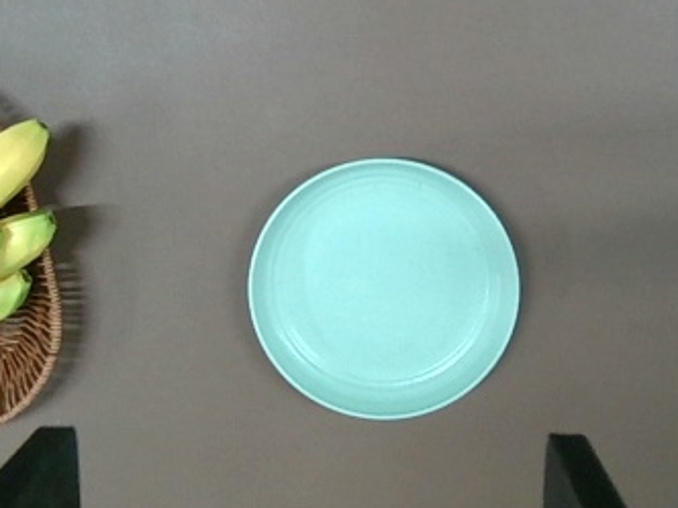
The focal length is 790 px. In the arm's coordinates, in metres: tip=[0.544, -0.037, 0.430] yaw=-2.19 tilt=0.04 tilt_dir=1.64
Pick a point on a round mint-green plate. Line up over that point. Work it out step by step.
Round mint-green plate: pixel (382, 272)
Spot straight below the gripper: (367, 199)
Offset right in the image ≈ 0.011 m
Offset up in the image ≈ -0.056 m
Image right, in the arm's axes = (cos(yaw), sin(yaw)) = (cos(-2.19), sin(-2.19)) = (-0.580, -0.814)
Image up, in the arm's axes = (-sin(yaw), cos(yaw)) = (0.814, -0.580)
Move = offset right × image right + offset up × image up = 0.011 × (-0.580, -0.814) + (-0.056) × (0.814, -0.580) = (-0.052, 0.024) m
Target = tip + move = (0.544, -0.037) + (-0.052, 0.024) = (0.492, -0.013) m
Length of the move = √((-0.052)² + 0.024²) = 0.057 m
Lined up before the move (within 0.02 m)? 0.057 ≥ 0.02, so no
